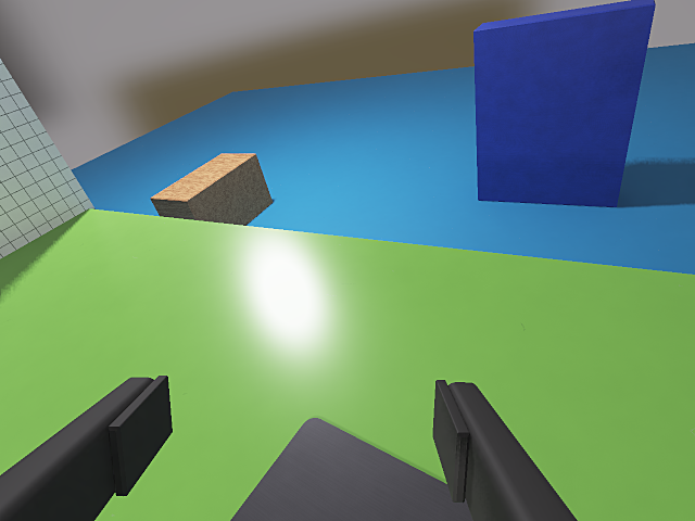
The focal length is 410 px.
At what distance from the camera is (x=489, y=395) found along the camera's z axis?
0.338m

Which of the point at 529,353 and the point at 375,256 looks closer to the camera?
the point at 529,353

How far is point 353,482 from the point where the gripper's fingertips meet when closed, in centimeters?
25.6

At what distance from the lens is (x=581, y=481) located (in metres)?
0.274

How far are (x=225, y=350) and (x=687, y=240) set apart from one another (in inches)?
67.49

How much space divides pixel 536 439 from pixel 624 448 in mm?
56

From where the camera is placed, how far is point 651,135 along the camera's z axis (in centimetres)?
218.1

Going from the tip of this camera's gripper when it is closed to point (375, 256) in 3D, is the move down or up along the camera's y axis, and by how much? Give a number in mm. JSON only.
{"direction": "up", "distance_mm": 35}

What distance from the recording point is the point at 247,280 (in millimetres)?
549

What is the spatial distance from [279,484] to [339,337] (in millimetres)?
154

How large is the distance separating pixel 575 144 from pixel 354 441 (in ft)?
5.640

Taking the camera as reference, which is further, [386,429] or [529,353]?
[529,353]

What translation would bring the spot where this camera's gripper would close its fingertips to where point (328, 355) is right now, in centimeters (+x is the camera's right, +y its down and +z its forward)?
(-1.0, 6.5, 32.6)

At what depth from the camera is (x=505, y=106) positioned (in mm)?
1687

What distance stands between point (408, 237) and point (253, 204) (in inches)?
37.60

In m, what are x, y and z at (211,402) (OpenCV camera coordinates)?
(-0.131, 0.136, 0.393)

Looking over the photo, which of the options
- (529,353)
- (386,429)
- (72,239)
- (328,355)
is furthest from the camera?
(72,239)

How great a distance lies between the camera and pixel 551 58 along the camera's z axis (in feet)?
4.971

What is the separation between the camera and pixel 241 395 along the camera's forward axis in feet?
1.286

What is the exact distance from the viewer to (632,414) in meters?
0.302

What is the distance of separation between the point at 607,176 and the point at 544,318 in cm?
159.1

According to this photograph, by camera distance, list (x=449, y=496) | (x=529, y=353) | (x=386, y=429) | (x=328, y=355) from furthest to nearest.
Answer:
1. (x=328, y=355)
2. (x=529, y=353)
3. (x=386, y=429)
4. (x=449, y=496)

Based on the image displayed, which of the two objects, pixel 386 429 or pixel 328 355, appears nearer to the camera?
pixel 386 429

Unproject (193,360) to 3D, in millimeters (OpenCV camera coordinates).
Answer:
(-167, 109, 444)

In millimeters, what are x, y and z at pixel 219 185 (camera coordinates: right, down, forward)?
(-652, -386, 2091)

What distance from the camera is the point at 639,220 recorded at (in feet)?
5.322

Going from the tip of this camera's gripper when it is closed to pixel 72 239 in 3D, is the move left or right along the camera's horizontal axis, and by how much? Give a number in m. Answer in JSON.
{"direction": "left", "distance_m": 0.520}
